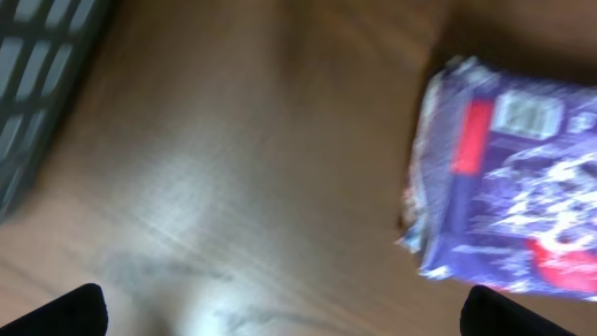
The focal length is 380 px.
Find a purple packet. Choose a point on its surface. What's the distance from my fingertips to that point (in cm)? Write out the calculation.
Where the fingertips would meet: pixel (278, 306), depth ≈ 9.5 cm
Purple packet: pixel (523, 198), depth ≈ 20.2 cm
Ahead = object depth - fingertip depth = 20.2 - 9.5 = 10.7 cm
Right of the fingertips ≈ 13.2 cm
Down from the fingertips ≈ -2.1 cm
Total distance = sqrt(ahead^2 + right^2 + down^2) = sqrt(10.7^2 + 13.2^2 + (-2.1)^2) = 17.1 cm
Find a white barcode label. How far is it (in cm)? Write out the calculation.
Pixel: (528, 115)
Edge pixels: (495, 109), (561, 122)
Span in pixels = sqrt((561 - 495)^2 + (122 - 109)^2) = 67 px
Actual span ≈ 3.5 cm
Distance = focal length * actual span / span in pixels = 380 * 3.5 / 67 = 19.9 cm
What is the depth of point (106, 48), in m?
0.233
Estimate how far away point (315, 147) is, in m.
0.251
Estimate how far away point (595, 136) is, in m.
0.196
